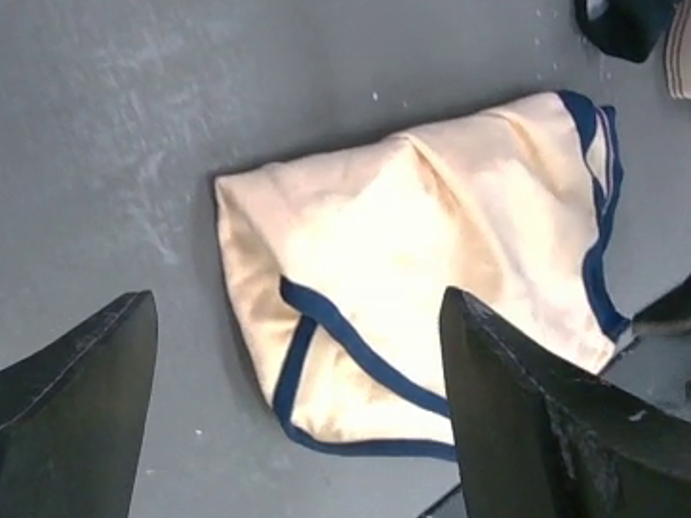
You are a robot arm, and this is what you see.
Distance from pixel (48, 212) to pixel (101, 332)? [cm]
About 11.6 cm.

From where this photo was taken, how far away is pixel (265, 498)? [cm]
About 29.3 cm.

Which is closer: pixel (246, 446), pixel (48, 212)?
Pixel (48, 212).

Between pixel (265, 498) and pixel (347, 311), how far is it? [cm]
About 8.5 cm.

